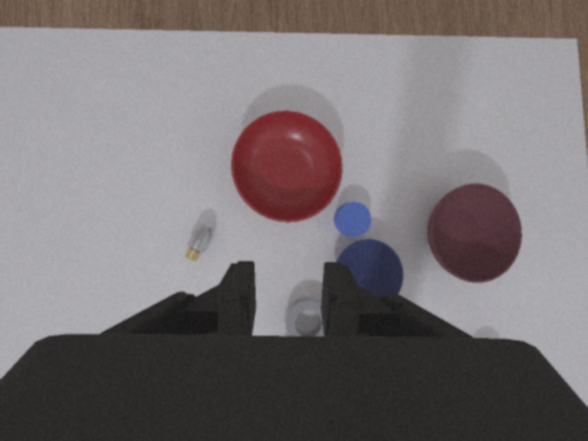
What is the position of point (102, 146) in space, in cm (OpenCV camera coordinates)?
(-22.0, -8.5, 37.2)

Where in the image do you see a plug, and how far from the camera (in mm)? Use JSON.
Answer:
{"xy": [199, 242], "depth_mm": 361}

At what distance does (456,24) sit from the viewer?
1.280m

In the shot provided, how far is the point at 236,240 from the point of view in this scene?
38.9 cm

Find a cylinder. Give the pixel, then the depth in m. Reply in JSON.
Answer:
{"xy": [353, 219], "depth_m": 0.388}

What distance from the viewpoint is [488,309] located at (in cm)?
43.0

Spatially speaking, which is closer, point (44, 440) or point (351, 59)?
point (44, 440)

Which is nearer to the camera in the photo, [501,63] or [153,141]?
[153,141]

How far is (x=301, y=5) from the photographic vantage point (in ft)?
3.927

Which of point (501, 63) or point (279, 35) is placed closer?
point (279, 35)

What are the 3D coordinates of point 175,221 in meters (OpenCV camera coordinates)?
(-0.140, 0.001, 0.380)

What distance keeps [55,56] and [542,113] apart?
0.625m

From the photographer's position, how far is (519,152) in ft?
1.456

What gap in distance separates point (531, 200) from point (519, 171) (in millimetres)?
43

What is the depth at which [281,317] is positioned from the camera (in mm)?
393

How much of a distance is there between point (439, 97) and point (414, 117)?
0.047 meters

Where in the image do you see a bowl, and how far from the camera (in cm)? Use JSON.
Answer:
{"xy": [286, 165], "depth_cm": 39.6}

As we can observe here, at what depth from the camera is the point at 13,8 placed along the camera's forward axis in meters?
1.065

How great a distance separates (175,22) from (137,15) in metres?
0.127

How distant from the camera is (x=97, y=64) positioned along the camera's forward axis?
0.374 meters
